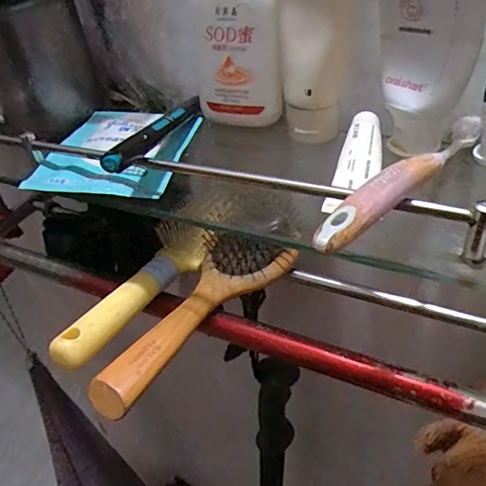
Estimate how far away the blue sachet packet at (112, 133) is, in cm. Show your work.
Edge pixels: (19, 188), (202, 118)
Physical size ≈ 13.1 cm
Size in pixels = √((202 − 19)² + (188 − 118)²) = 196 px
Focal length ≈ 460 px
Distance = focal length × physical size ÷ size in pixels = 460 × 13.1 ÷ 196 = 30.7 cm
